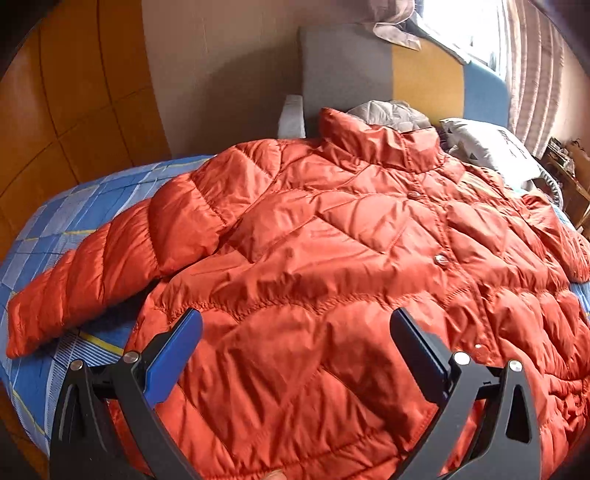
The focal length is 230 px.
What's the depth to the orange-red quilted puffer jacket located at (332, 240), in centimetres?
The depth is 17.8 centimetres.

Work out how far the surface at (167, 131) is from the camera's viewpoint. I need it in centimetres.
The depth is 120.6 centimetres.

Please report the distance between the lens and the grey quilted garment located at (391, 115). I need it in centimetres.
Approximately 62.4 centimetres.

The surface at (212, 236) nearer to the lens than the surface at (353, 263)?
no

What is the direct line distance between the grey quilted garment located at (391, 115) and the surface at (204, 249), in centimetres?
About 74.7 centimetres apart.

Pick the farther one: the surface at (204, 249) or the surface at (283, 175).
I think the surface at (283, 175).

Along the viewing direction, how far away is the surface at (122, 227), in centimetres?
Somewhere near 19.7 centimetres.

